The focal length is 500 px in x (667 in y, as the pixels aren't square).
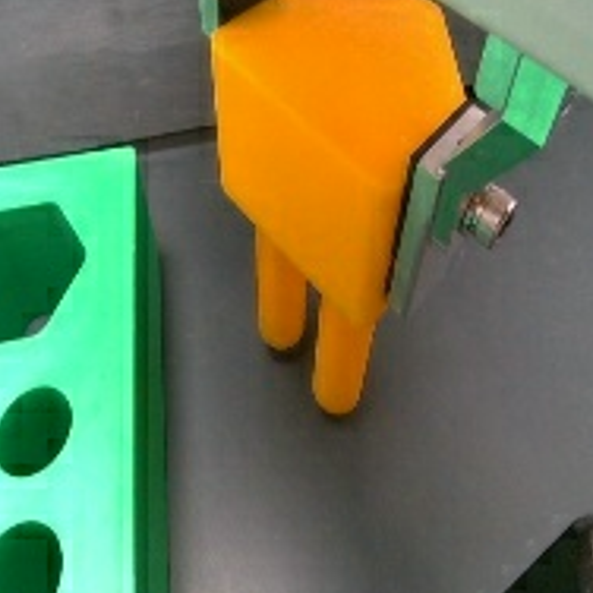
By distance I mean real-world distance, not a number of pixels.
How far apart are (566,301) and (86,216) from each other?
0.691 ft

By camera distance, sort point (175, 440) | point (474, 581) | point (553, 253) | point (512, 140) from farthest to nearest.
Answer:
point (553, 253), point (175, 440), point (474, 581), point (512, 140)

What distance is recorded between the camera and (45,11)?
0.254 metres

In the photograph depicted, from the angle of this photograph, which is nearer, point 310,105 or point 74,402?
point 310,105

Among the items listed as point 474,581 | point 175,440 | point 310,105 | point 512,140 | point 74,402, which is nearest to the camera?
point 512,140

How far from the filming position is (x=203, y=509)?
0.600 feet

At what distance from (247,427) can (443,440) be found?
78 mm

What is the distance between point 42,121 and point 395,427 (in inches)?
8.55

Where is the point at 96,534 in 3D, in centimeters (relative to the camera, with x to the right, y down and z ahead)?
(-5.3, 4.7, 12.9)

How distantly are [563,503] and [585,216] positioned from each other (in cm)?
12.5

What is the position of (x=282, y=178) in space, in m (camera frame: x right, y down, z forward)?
(-0.004, -0.024, 0.133)

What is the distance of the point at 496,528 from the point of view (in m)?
0.180

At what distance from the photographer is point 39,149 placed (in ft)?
0.864

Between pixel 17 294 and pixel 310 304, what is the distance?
12.7 cm

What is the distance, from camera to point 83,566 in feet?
0.411

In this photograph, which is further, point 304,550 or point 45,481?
point 304,550

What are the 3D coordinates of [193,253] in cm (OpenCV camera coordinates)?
(-5.0, -1.6, 24.1)

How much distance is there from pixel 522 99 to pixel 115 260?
13.6cm

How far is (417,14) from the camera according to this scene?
0.462ft

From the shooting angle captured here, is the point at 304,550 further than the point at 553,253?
No

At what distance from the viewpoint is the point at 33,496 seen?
0.437 ft

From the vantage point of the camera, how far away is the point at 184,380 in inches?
8.20

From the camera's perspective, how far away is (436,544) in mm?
178
